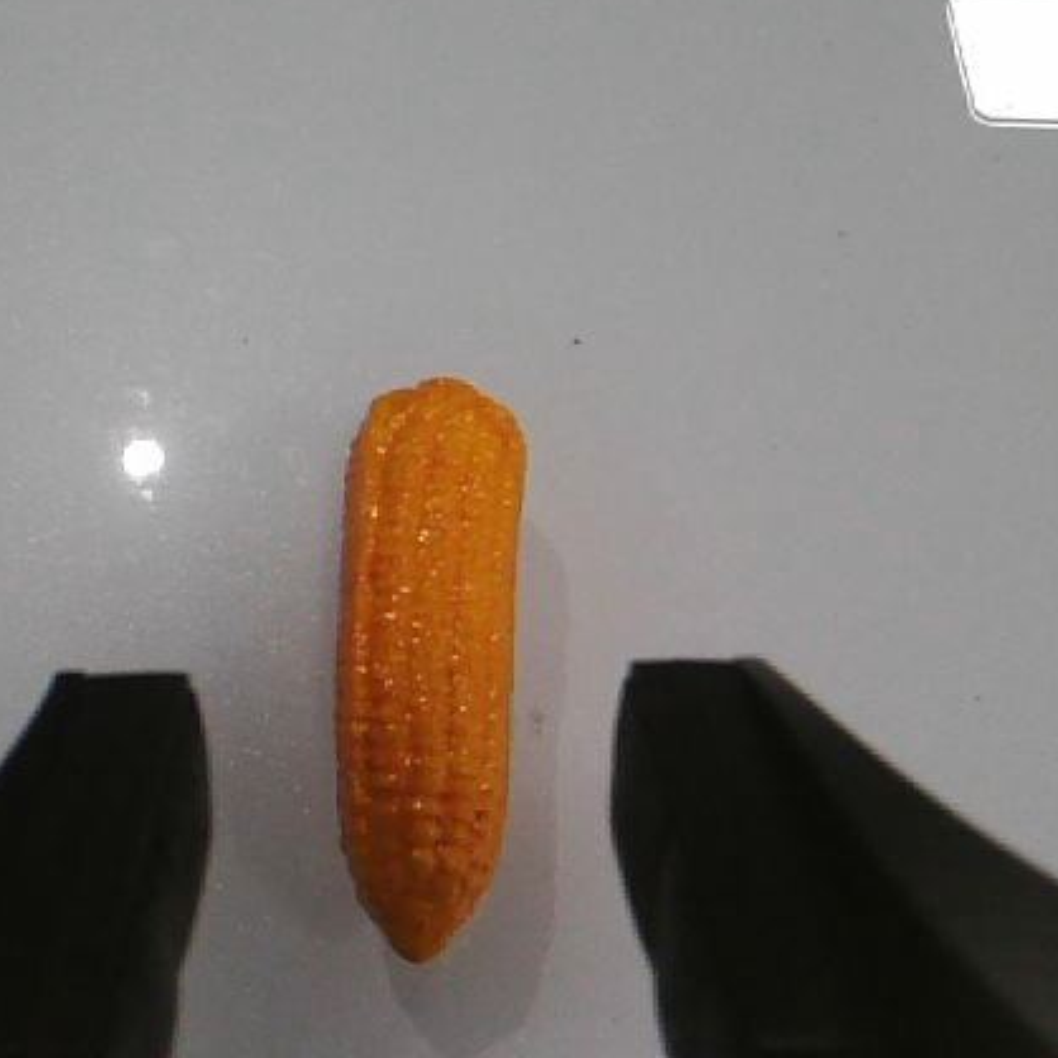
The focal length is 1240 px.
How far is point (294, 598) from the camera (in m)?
0.326
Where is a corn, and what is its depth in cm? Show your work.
Location: (429, 659)
Endpoints: (408, 960), (442, 379)
Span in pixels = sqrt((442 - 408)^2 + (960 - 379)^2) = 582 px
True span: about 13.4 cm
Depth = focal length * true span / span in pixels = 1240 * 13.4 / 582 = 28.5 cm
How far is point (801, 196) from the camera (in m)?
0.396
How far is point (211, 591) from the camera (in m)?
0.328
